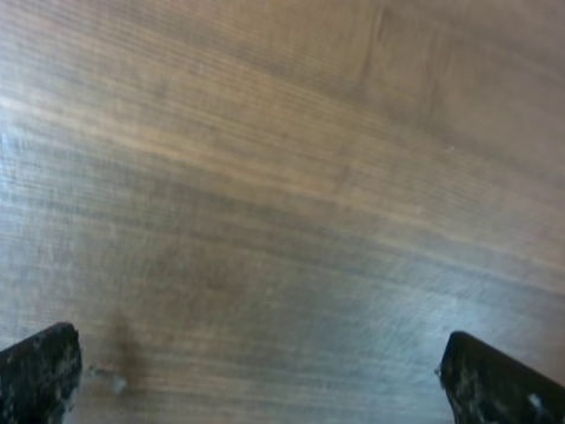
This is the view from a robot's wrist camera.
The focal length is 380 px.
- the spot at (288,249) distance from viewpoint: 0.142 metres.
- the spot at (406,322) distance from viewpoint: 0.157 metres.
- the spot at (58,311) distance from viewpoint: 0.114 metres.
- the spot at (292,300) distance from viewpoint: 0.141 metres.
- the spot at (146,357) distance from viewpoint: 0.122 metres.
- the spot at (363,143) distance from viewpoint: 0.158 metres.
